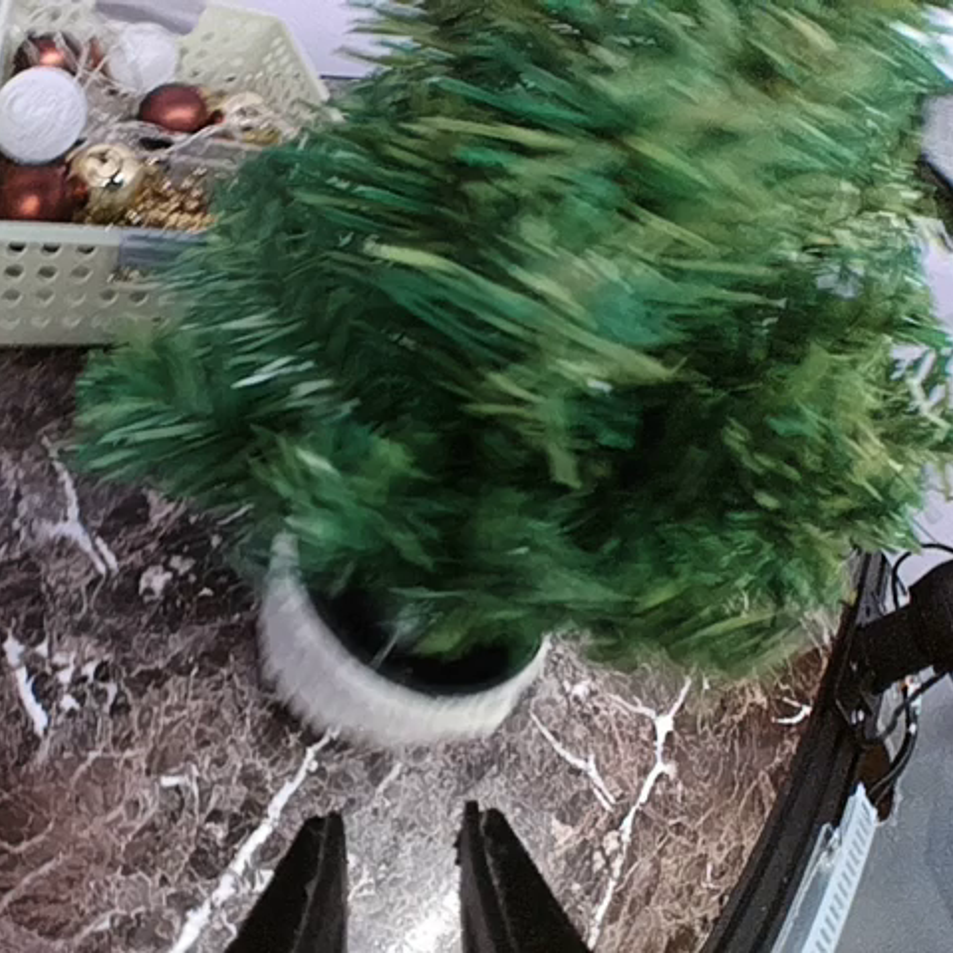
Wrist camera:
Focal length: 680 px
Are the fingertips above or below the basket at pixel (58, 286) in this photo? below
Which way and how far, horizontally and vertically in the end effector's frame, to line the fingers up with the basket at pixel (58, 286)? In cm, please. 14.4 cm to the left, then 5.6 cm up
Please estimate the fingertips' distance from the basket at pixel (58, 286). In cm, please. 25.9 cm
